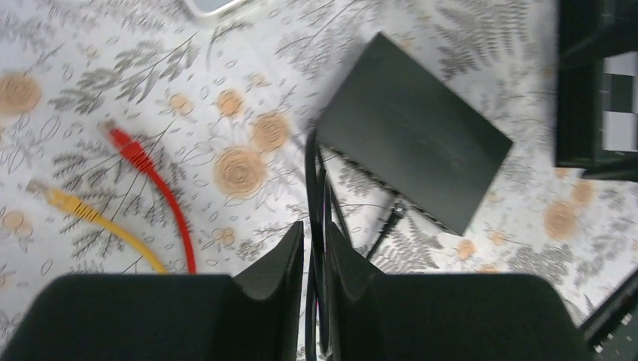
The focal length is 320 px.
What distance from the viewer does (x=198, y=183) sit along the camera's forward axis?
0.252m

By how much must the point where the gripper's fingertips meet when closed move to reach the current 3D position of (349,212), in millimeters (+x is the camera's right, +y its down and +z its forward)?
(27, 6, 131)

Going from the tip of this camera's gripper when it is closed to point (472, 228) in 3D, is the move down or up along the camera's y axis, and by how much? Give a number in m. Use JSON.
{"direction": "down", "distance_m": 0.024}

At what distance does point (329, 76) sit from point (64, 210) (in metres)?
0.224

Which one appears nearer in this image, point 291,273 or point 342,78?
point 291,273

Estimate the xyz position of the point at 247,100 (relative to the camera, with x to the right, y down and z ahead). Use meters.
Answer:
(-0.059, -0.067, 0.259)

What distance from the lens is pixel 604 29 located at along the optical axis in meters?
0.220

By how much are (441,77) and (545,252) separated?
0.691 ft

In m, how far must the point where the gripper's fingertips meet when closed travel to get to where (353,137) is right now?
0.122

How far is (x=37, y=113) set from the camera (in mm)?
226

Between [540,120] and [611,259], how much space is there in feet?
0.584

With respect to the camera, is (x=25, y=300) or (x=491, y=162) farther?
(x=491, y=162)

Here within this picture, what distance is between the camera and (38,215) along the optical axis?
0.226 meters

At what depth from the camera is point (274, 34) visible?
0.264 m

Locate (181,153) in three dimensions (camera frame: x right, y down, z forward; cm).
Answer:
(-10.7, -2.4, 24.8)

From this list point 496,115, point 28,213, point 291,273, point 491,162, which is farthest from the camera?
point 496,115

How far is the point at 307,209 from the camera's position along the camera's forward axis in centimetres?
27.2

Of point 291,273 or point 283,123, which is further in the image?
point 283,123

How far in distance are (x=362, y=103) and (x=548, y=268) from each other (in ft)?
0.868

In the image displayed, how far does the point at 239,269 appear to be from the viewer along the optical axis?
0.260 meters

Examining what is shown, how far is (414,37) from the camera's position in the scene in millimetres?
294

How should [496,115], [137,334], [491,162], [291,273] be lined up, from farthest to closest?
[496,115], [491,162], [291,273], [137,334]

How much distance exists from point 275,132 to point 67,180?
0.155 m

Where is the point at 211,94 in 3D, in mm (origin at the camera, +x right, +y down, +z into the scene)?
(-85, -70, 253)

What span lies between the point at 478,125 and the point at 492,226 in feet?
0.340

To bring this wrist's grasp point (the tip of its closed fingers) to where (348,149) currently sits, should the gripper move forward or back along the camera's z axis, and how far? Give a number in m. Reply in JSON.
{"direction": "forward", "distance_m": 0.104}

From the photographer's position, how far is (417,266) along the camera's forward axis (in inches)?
11.70
